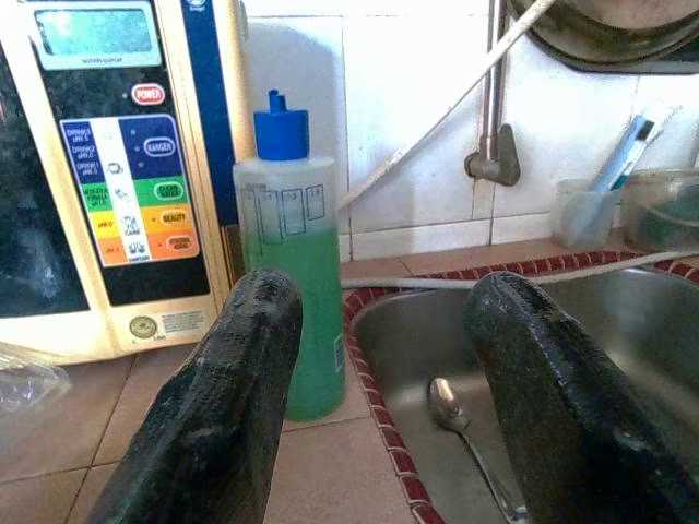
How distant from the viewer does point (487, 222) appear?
57.5cm

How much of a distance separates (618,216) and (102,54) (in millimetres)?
576

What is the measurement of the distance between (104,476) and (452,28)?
1.661ft

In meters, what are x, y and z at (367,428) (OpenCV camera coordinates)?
(0.010, 0.112, 0.294)

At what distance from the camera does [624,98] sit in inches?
21.94

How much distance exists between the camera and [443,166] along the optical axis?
532 mm

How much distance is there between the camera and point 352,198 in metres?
0.510

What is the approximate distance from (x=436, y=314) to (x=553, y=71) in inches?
12.55

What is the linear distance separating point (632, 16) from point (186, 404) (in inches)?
21.88

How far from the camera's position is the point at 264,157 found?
9.70 inches

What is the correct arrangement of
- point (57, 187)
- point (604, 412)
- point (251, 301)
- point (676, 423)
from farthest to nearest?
point (676, 423)
point (57, 187)
point (251, 301)
point (604, 412)

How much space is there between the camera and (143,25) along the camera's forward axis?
25.6cm

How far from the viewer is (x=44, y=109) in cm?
26.1

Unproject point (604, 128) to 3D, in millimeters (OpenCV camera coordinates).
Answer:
(323, -170, 566)

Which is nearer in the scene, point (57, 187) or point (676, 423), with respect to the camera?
point (57, 187)

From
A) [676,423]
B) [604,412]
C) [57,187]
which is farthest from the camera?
[676,423]

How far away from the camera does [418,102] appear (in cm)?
49.6

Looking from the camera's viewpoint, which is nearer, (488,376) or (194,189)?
(488,376)

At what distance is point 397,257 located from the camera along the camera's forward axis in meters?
0.555

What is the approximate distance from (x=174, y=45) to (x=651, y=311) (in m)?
0.564

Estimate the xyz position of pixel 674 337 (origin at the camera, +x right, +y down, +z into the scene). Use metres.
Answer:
(0.370, 0.089, 0.507)

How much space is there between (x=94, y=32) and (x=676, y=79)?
654mm

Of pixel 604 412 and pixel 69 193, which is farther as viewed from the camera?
pixel 69 193
